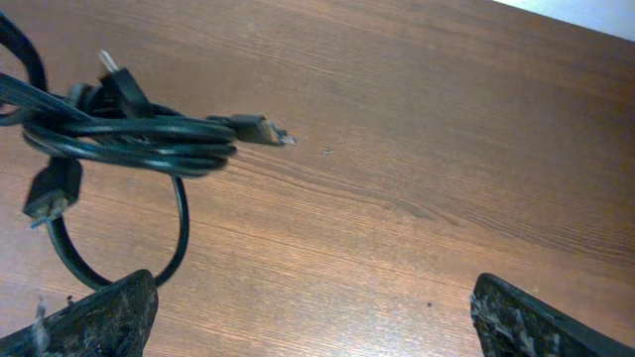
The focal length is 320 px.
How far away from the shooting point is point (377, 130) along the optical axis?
17.50 inches

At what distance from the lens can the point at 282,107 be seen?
435 mm

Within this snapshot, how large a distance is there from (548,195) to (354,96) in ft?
1.007

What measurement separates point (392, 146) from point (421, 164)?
0.150 feet

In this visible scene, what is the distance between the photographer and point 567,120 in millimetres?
501

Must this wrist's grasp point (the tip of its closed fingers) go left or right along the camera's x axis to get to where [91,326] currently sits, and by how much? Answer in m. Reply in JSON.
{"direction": "left", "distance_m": 0.048}

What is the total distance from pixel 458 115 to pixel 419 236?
0.197 meters

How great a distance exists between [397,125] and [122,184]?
1.173 ft

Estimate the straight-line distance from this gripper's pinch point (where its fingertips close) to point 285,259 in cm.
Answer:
28.4

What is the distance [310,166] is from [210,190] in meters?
0.125

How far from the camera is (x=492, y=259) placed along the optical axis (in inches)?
16.04

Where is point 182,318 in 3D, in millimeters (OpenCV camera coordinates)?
(-140, 149, 336)

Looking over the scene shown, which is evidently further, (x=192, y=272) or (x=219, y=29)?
(x=219, y=29)

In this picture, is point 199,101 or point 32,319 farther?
point 199,101

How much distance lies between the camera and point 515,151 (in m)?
0.467

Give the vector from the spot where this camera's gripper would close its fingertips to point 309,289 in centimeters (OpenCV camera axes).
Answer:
(-0.7, 9.2, 26.9)

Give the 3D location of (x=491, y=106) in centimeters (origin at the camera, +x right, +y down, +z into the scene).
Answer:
(26.9, -10.7, 48.8)

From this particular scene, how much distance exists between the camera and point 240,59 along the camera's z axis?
44.9 cm

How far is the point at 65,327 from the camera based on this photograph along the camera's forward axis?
2.48 inches

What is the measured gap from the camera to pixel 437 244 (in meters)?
0.403

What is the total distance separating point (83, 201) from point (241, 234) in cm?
18.0

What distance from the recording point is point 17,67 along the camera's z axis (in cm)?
39.9

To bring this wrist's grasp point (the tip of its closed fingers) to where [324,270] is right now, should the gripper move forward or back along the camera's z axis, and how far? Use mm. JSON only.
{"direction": "forward", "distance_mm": 278}

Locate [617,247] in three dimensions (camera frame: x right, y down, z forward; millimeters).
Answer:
(416, 97, 439)

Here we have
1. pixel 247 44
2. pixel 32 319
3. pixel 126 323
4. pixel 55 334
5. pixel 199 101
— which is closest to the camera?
pixel 55 334

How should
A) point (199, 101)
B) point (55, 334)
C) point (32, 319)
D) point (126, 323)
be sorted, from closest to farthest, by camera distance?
1. point (55, 334)
2. point (126, 323)
3. point (32, 319)
4. point (199, 101)
